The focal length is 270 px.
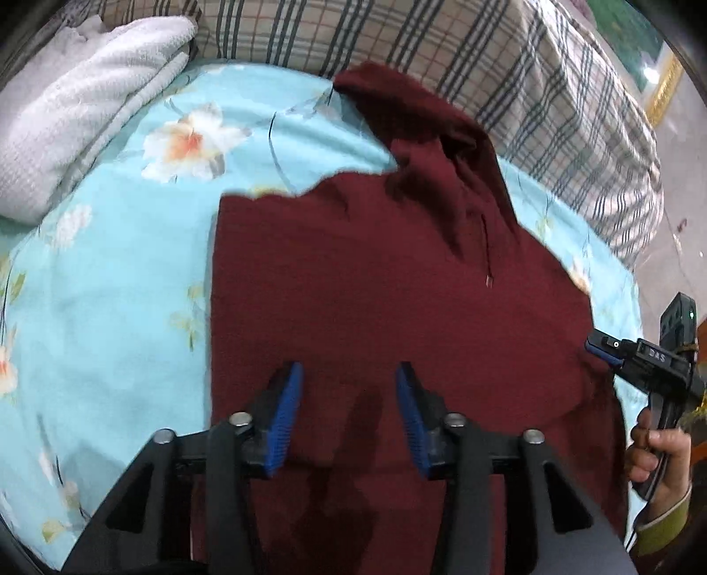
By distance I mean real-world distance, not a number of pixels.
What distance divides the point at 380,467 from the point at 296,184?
8.53 inches

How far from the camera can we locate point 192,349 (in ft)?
0.423

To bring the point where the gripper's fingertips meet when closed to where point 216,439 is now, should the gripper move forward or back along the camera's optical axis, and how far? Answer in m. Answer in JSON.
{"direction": "back", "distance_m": 0.067}

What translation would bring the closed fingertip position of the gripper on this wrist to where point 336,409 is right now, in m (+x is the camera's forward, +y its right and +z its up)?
(0.003, -0.006, -0.023)

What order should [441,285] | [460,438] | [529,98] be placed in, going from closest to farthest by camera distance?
[460,438] → [441,285] → [529,98]

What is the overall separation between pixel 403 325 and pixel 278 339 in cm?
7.8

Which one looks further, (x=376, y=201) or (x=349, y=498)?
(x=376, y=201)

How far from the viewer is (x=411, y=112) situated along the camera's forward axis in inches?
9.77

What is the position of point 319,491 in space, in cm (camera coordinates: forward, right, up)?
(10.9, -1.4, -9.5)

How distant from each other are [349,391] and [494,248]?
0.222 m

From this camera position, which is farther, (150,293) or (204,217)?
(204,217)

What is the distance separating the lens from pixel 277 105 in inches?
9.46

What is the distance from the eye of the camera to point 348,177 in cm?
21.1

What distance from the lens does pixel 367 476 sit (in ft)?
0.393

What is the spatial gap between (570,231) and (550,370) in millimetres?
357

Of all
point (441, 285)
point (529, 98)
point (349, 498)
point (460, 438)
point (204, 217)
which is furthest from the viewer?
point (529, 98)

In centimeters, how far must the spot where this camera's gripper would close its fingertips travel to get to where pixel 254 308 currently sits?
6.0

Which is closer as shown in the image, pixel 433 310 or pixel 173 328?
pixel 173 328

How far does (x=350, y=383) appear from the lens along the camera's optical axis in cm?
14.2

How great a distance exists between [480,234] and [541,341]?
127 millimetres

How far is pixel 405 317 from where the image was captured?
0.173 meters

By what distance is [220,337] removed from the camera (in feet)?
0.427

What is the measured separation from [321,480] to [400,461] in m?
0.044

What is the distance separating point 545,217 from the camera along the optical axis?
36.7 cm

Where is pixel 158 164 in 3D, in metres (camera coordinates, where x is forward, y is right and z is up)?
(0.173, -0.164, 0.115)

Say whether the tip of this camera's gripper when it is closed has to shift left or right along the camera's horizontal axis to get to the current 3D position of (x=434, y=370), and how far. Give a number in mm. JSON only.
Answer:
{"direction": "right", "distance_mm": 56}

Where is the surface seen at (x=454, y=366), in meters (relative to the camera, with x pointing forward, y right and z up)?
(0.172, 0.072, -0.047)
